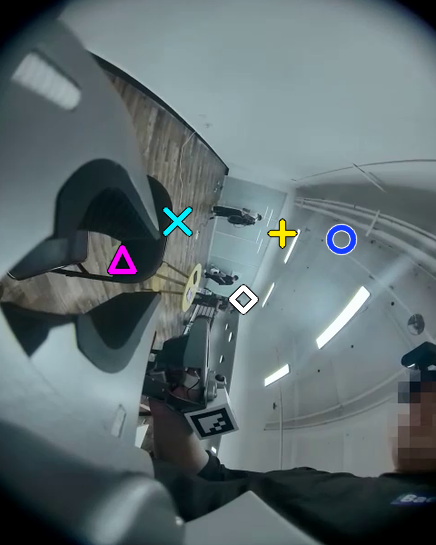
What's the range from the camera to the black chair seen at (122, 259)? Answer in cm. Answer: Approx. 49cm
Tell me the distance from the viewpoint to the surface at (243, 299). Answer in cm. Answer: Approx. 598cm
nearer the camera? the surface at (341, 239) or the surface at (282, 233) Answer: The surface at (341, 239)
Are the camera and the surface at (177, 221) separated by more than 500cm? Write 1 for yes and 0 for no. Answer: 0
